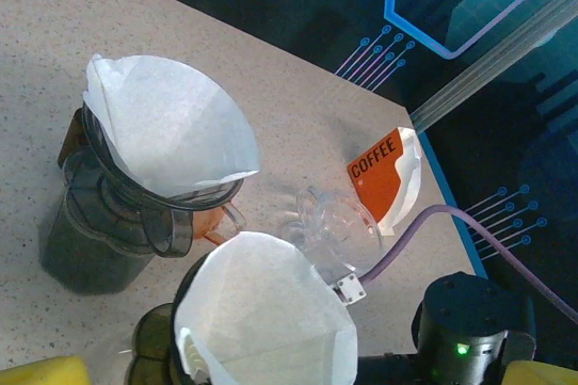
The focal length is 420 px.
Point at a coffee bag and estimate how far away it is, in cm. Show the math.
Position in the image: (386, 178)
Edges: (373, 145), (413, 204)
Size in pixels = √((413 − 373)² + (204 − 145)²) = 71 px
Real size ≈ 11.0 cm
Distance from the camera = focal length × real size ÷ size in pixels = 420 × 11.0 ÷ 71 = 65.1 cm
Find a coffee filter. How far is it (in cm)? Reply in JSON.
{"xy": [268, 332], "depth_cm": 23.7}
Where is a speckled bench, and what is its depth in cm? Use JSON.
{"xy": [11, 102], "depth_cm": 38.7}
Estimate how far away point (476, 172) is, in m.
0.89
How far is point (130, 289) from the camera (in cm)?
37.4
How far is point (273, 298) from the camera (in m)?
0.23
